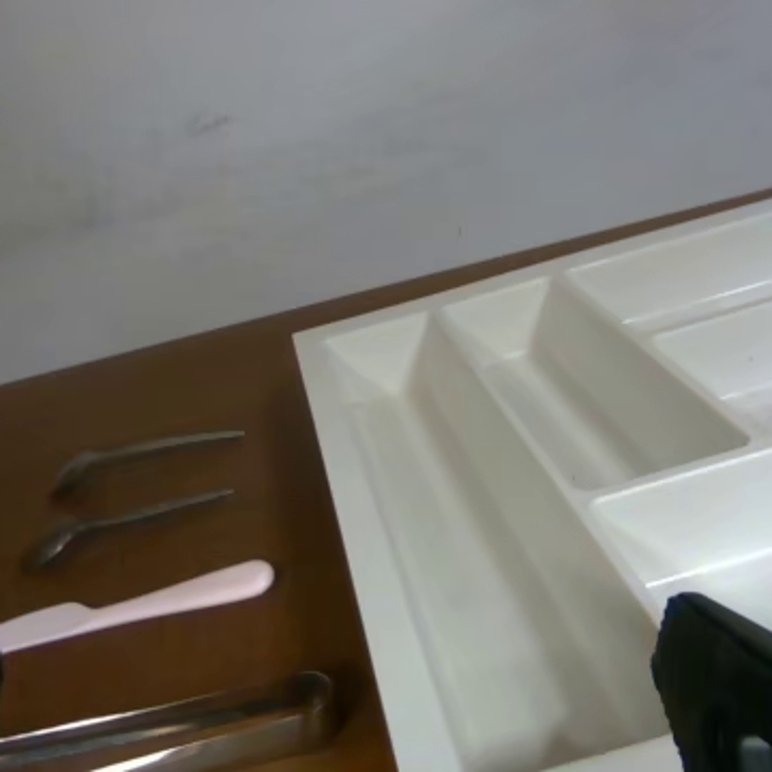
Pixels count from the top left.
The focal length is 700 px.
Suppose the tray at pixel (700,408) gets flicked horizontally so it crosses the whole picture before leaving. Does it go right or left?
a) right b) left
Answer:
b) left
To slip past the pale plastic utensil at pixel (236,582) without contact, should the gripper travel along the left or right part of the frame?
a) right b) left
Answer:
a) right
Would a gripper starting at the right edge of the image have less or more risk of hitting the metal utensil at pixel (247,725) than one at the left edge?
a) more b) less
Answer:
b) less
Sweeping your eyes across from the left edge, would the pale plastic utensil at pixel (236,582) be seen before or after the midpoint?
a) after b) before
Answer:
b) before
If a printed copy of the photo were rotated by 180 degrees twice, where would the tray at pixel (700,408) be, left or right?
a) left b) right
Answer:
b) right
